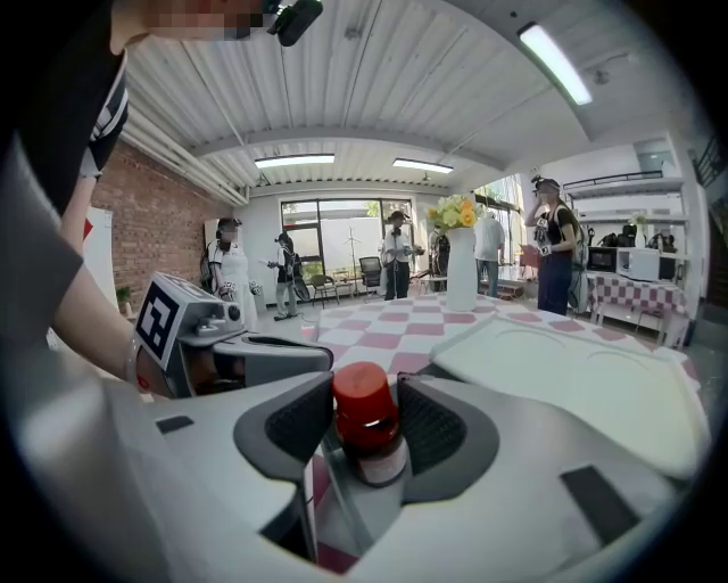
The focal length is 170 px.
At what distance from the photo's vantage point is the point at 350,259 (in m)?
4.448

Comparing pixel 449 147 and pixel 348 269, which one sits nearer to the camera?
pixel 449 147

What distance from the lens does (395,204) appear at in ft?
14.275

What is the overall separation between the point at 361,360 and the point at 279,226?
4.407 meters

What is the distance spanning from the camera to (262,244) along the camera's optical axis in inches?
148.40

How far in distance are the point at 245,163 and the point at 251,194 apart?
117.0cm

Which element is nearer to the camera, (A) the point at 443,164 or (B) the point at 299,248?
(A) the point at 443,164

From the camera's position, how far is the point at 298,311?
3.488m

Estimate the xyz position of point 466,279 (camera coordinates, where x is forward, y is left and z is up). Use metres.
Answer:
(0.444, -0.289, 0.024)

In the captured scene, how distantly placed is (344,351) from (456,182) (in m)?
5.322

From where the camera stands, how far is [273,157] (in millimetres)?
1991

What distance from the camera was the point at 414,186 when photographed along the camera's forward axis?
13.514 feet

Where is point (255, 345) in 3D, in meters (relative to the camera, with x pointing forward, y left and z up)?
(0.141, 0.102, -0.054)

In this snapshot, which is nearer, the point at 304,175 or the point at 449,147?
the point at 449,147

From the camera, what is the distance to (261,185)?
3355 mm

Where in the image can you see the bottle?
[370, 451]

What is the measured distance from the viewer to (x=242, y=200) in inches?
121.35

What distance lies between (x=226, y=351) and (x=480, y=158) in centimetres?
416.4
